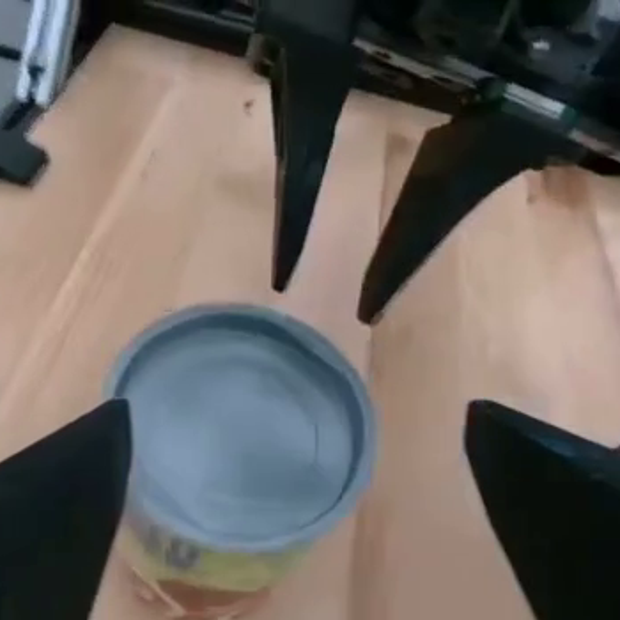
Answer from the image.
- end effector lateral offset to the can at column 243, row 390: left 1.3 centimeters
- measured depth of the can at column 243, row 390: 14.7 centimeters
